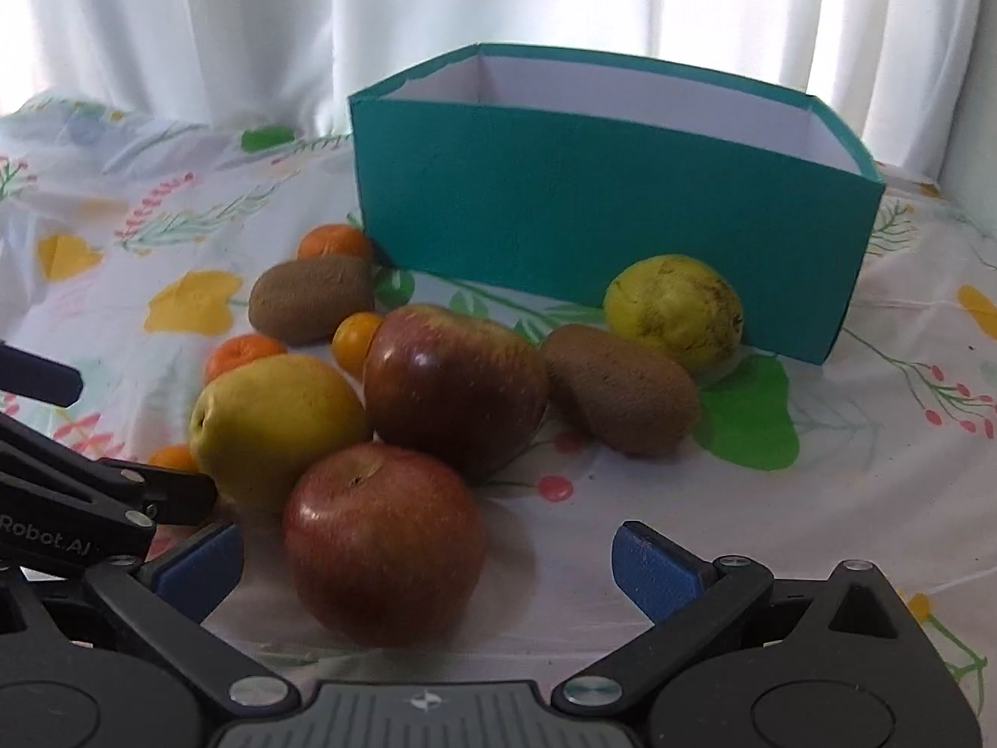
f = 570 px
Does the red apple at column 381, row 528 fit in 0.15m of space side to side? yes
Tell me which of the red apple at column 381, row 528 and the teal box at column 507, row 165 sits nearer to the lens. the red apple
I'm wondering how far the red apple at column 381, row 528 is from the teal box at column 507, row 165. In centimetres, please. 19.8cm
